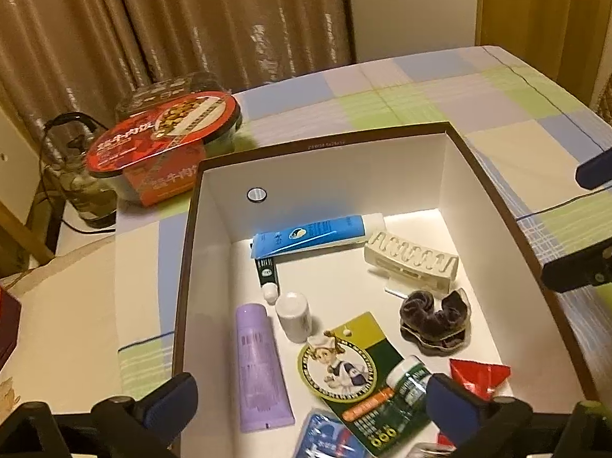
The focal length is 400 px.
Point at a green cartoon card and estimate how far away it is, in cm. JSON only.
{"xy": [352, 368], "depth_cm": 31.3}
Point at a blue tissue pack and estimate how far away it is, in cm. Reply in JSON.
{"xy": [328, 456], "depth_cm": 26.3}
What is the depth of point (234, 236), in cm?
43.1
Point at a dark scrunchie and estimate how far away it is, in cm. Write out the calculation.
Position in the image: (435, 317)
Endpoints: (399, 323), (470, 322)
Size in the image = sqrt((470 - 399)^2 + (323 - 322)^2) = 71 px
Physical size ≈ 6.0 cm
Depth = focal length * physical size / size in the image = 400 * 6.0 / 71 = 33.8 cm
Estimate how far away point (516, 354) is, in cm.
28.4
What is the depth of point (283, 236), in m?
0.415
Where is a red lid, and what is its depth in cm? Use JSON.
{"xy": [165, 136], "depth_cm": 43.0}
